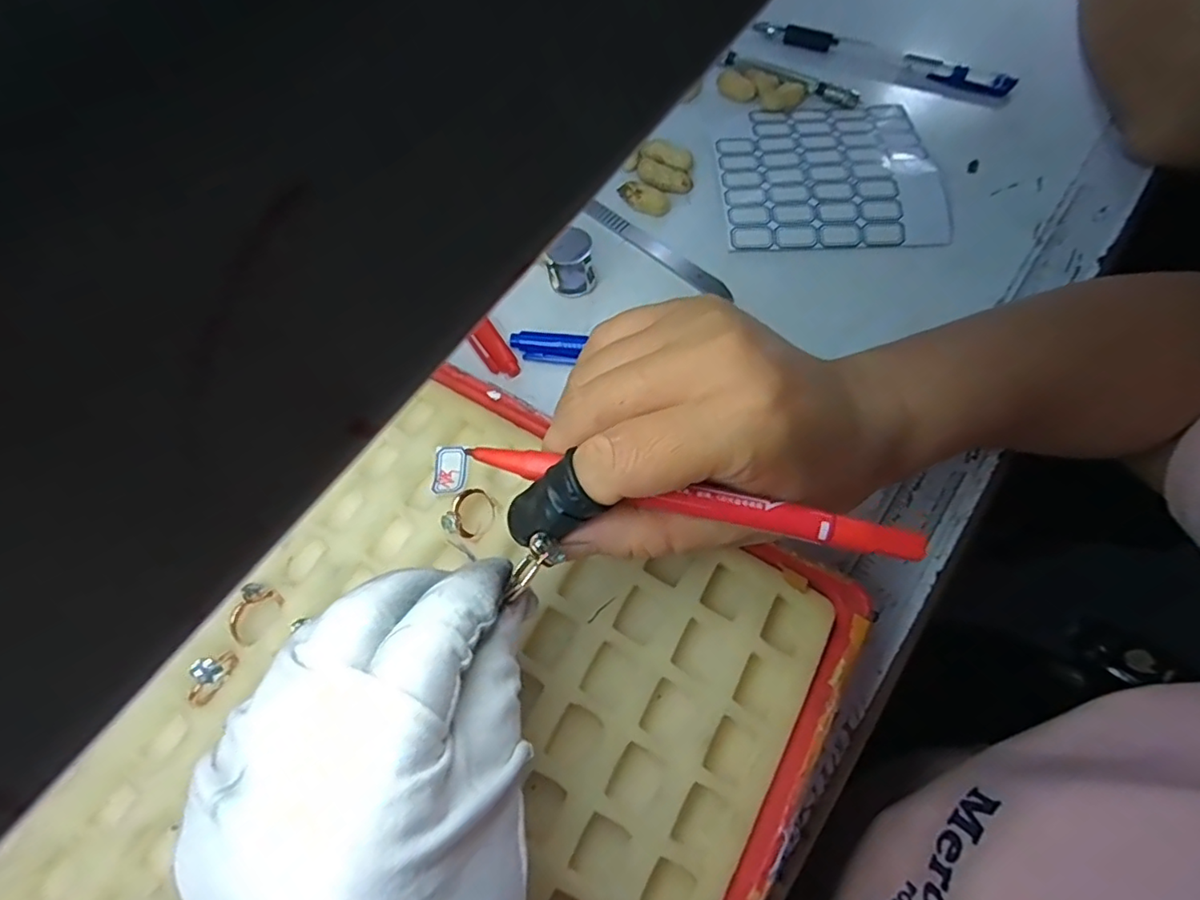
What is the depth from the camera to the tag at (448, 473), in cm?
25.1
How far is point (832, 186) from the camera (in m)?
0.333
